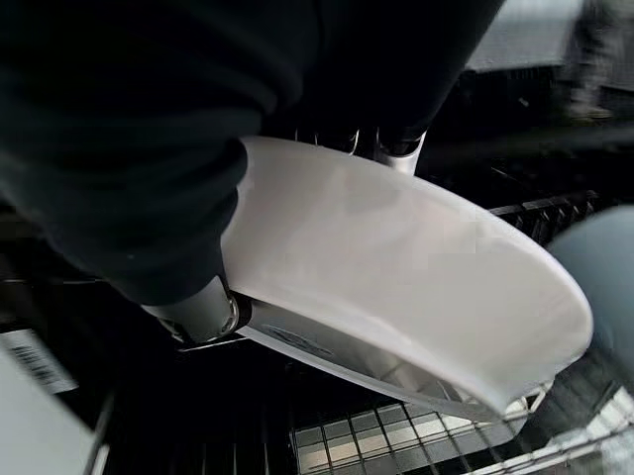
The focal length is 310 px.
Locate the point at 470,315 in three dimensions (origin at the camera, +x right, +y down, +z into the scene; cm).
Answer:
(5.1, 1.9, 9.5)

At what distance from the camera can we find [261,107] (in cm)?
6.5

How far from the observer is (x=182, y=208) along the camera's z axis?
6.3 cm

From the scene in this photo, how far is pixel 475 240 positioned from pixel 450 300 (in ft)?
0.06

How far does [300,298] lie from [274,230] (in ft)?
0.07

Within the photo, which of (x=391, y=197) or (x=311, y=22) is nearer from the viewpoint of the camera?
(x=311, y=22)

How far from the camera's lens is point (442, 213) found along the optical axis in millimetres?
85

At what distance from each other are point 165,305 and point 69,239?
2.8cm

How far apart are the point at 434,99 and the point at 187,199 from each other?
0.07m

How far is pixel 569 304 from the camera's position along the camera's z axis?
0.301 feet

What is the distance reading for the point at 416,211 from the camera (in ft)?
0.28

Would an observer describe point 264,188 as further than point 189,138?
Yes

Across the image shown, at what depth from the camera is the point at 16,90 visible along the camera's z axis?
4.3 cm

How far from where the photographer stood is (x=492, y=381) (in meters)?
0.10

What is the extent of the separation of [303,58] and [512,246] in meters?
0.07

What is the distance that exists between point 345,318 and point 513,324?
0.05m

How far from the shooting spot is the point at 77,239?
6.4cm

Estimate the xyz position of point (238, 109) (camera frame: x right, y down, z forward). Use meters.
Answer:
(-0.012, -0.028, 0.060)

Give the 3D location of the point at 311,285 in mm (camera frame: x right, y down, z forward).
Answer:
(3, 10, 94)

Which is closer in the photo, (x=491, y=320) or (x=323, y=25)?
(x=323, y=25)

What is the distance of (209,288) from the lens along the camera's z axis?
0.09 m
